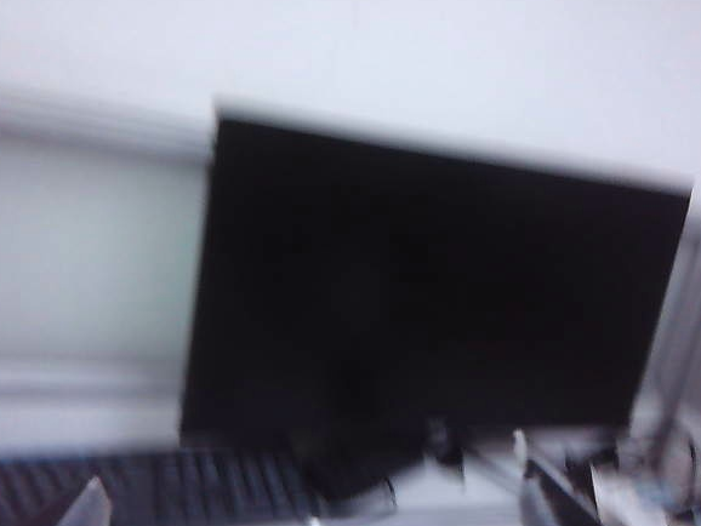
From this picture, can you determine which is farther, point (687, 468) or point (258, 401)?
point (687, 468)

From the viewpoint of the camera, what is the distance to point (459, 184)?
53.5 centimetres

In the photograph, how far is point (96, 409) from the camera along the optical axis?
1.919 feet

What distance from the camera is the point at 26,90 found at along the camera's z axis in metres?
0.499

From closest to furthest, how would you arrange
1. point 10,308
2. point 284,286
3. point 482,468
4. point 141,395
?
1. point 284,286
2. point 10,308
3. point 141,395
4. point 482,468

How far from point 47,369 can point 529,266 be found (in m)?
0.509

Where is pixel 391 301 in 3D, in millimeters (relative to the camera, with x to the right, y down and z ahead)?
(41, 38, 548)

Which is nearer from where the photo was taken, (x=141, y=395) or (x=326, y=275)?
(x=326, y=275)

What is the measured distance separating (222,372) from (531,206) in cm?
34.9

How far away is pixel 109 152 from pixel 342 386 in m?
0.324

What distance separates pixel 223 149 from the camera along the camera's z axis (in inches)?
18.38

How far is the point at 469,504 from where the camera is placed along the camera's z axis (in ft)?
2.036

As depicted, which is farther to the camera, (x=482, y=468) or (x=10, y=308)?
(x=482, y=468)

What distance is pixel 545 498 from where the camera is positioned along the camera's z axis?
0.089m

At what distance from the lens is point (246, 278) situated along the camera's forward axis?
0.500m

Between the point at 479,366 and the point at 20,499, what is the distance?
45.5 cm

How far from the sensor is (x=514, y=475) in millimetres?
693

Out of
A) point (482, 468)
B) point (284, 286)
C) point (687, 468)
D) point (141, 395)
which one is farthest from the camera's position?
point (687, 468)

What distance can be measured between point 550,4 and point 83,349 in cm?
64.3

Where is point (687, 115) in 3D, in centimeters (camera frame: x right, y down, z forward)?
(45.5, -19.9, 74.0)

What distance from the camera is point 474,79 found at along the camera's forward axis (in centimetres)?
63.2

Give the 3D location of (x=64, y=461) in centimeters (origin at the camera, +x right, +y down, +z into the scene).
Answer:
(-28.1, 19.5, 54.9)

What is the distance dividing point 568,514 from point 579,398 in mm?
632
